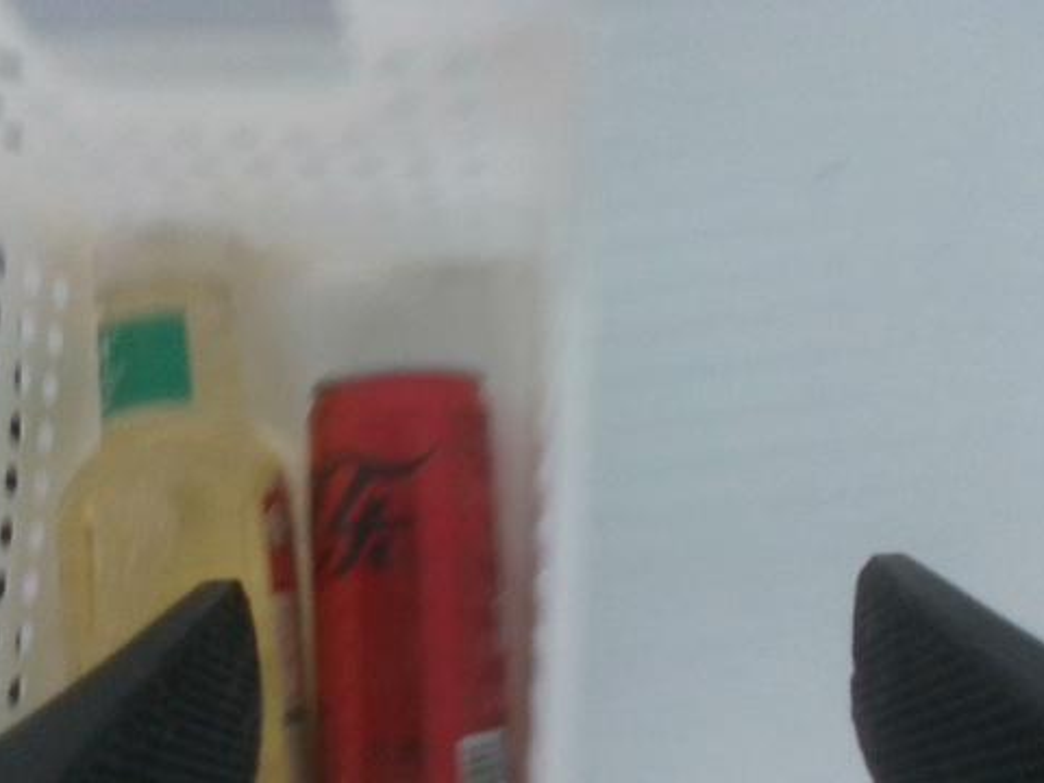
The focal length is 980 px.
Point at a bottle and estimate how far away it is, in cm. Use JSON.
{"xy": [177, 507], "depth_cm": 24.6}
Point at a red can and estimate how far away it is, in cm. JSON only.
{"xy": [409, 655], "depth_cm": 24.7}
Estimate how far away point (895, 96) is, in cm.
36.3
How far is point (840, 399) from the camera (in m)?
0.338
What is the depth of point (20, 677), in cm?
29.3
